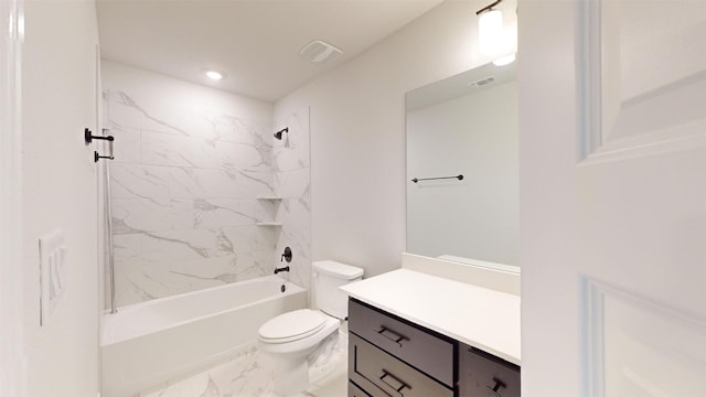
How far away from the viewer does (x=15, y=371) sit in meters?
0.24

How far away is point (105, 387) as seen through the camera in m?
1.70

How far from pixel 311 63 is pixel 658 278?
94.4 inches

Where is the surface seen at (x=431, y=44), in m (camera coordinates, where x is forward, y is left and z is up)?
(1.60, -0.48, 0.93)

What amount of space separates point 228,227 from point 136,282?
2.85 ft

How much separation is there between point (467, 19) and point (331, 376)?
2418 millimetres

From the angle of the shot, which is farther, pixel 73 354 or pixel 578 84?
pixel 73 354

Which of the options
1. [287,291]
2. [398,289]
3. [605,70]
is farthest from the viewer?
[287,291]

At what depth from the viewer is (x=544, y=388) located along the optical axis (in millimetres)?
438

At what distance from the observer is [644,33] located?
0.96 ft

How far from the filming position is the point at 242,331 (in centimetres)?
224

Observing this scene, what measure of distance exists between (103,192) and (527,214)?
280 cm

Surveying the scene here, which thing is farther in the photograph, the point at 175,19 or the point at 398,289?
the point at 175,19

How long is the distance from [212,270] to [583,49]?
119 inches

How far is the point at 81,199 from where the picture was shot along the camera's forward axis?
905mm

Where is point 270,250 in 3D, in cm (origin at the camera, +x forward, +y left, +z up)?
(308, 95, -61)

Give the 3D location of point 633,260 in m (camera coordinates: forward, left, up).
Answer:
(0.30, -0.32, -0.07)

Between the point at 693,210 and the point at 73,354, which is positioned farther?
the point at 73,354

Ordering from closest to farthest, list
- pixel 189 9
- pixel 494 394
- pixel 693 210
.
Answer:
pixel 693 210 → pixel 494 394 → pixel 189 9

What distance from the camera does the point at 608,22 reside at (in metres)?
0.34

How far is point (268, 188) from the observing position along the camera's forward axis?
124 inches

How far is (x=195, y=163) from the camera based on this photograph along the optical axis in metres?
2.63

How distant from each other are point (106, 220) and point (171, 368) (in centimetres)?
128
